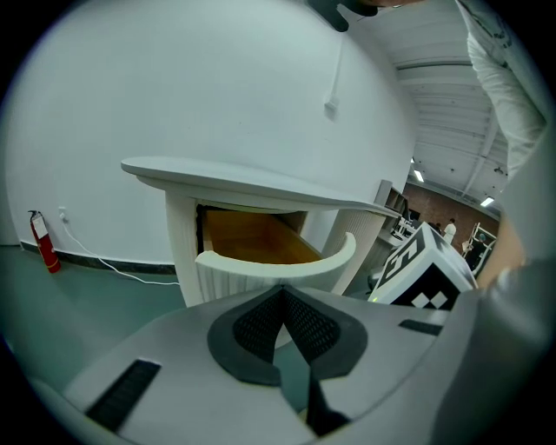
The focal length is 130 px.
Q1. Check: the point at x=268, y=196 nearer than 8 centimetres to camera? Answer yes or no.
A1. no

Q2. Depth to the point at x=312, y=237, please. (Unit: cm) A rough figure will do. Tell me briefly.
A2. Looking through the camera, the point at x=312, y=237 is about 108 centimetres away.

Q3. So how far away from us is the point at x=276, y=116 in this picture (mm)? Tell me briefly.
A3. From the viewpoint of this photo, the point at x=276, y=116 is 603 millimetres away.

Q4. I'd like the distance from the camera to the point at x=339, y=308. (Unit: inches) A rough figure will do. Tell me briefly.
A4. The distance from the camera to the point at x=339, y=308 is 3 inches.

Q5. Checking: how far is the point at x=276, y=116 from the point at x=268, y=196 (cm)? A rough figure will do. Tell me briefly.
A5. distance from the point at x=276, y=116 to the point at x=268, y=196 is roughly 74 centimetres

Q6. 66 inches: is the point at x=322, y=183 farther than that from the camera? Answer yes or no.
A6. no

